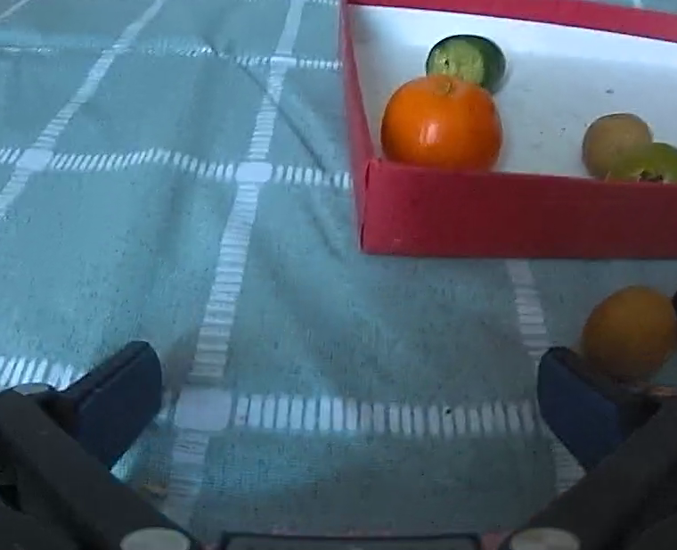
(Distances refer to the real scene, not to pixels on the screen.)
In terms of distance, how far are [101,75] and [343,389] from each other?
0.690 feet

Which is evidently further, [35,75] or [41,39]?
[41,39]

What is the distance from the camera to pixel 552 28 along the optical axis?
34.0cm

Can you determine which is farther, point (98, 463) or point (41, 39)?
point (41, 39)

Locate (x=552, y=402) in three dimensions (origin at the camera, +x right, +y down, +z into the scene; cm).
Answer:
(4.5, 2.8, 13.5)

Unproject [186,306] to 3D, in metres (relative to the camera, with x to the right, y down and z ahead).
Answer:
(-0.043, 0.009, 0.184)

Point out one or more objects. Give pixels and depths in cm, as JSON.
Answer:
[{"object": "oranges", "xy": [441, 122], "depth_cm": 21.4}, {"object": "tray", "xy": [663, 219], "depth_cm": 20.0}]

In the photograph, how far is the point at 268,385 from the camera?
0.543ft

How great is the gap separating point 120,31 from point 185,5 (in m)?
0.056

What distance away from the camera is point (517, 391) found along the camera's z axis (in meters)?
0.168

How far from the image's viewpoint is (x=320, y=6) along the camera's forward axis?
38.4cm

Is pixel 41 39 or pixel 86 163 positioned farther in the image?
pixel 41 39

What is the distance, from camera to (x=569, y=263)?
0.211 metres

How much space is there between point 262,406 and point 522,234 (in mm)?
98

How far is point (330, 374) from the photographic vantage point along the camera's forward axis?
0.170 m

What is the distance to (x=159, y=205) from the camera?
0.219 metres

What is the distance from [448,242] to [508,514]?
0.297 feet

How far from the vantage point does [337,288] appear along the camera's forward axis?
0.196m
